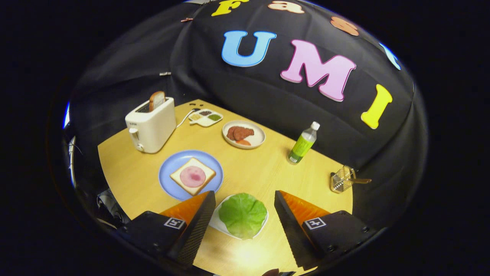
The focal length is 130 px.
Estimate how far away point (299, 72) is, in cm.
48.4
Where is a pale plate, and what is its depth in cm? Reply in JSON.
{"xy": [257, 142], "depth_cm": 54.6}
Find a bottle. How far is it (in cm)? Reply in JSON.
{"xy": [303, 143], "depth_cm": 42.7}
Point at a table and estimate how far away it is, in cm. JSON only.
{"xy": [260, 172], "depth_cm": 42.4}
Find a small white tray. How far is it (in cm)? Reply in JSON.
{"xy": [216, 224], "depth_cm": 24.4}
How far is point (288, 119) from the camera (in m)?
0.662
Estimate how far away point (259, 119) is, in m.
0.753
